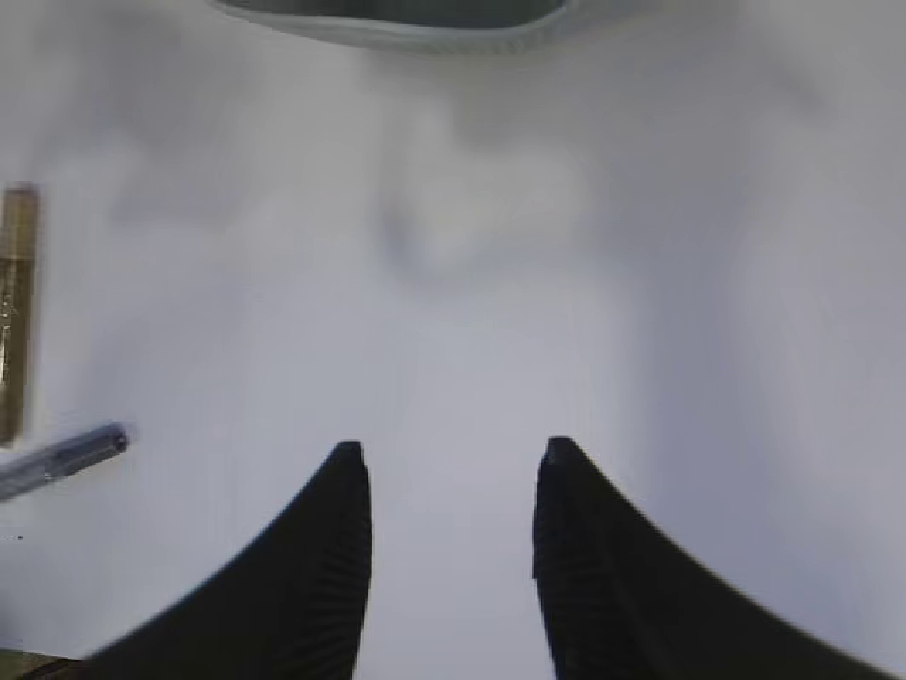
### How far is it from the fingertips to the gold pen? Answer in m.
0.310

